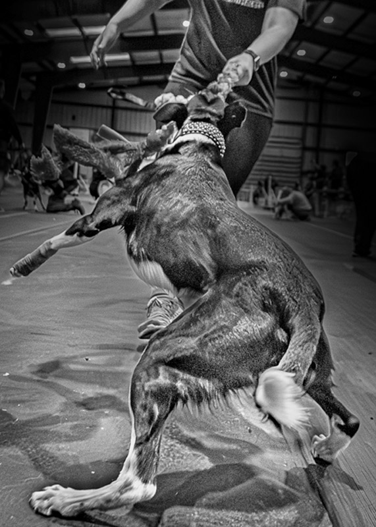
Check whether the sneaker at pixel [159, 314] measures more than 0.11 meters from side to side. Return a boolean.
false
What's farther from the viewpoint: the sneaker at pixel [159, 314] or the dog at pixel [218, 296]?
the sneaker
